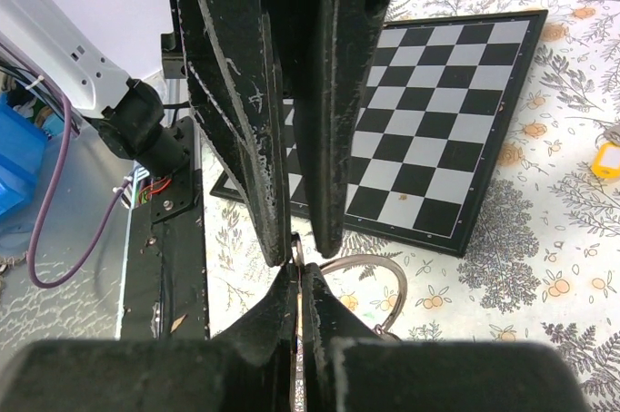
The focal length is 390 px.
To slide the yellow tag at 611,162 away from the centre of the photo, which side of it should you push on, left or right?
Left
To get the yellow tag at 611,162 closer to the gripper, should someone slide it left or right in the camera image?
Left
